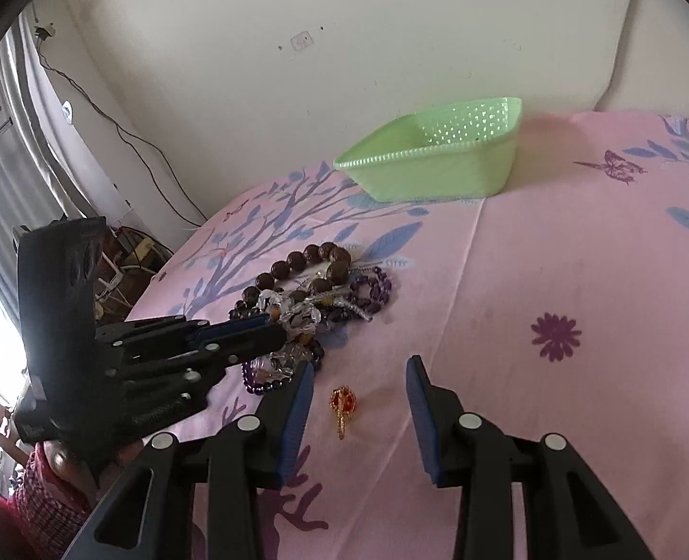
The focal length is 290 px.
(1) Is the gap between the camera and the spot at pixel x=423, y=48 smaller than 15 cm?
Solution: no
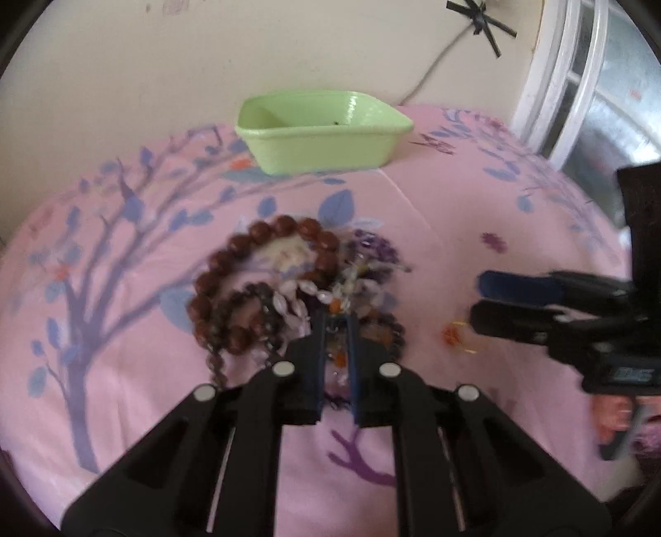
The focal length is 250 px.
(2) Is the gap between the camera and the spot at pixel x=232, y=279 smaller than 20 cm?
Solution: yes
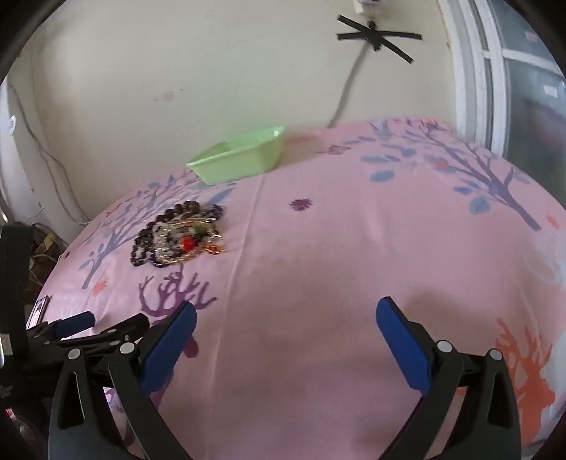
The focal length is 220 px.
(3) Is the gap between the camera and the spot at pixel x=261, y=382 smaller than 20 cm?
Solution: yes
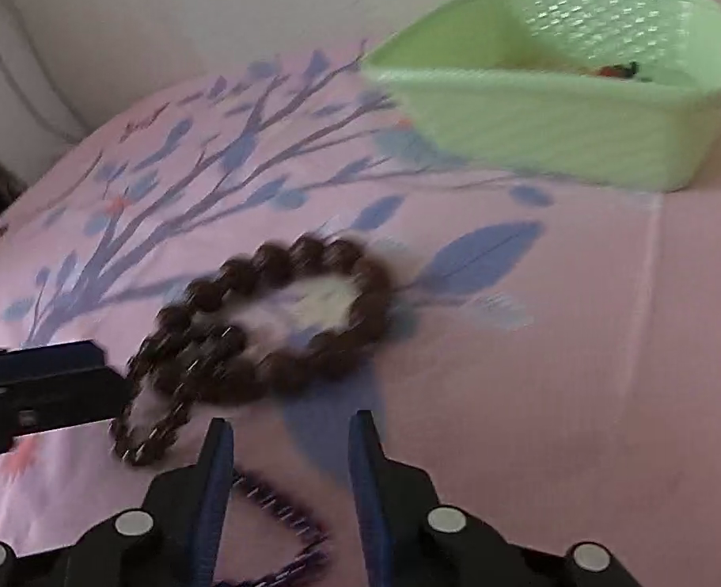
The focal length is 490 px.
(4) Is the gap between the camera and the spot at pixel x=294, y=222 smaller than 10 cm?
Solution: no
